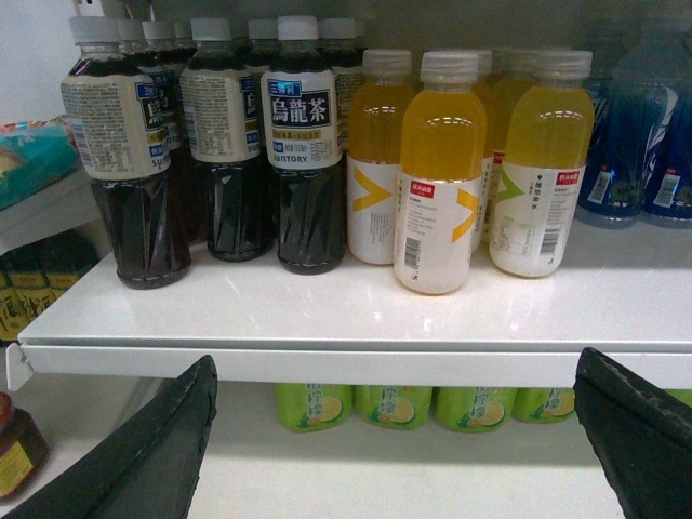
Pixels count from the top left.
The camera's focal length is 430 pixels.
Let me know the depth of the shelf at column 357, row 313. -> approx. 355 mm
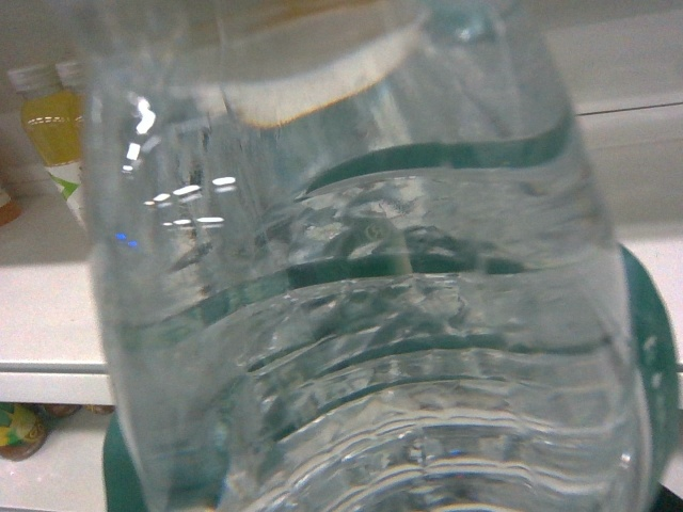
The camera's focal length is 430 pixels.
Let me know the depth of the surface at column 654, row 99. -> approx. 456 mm
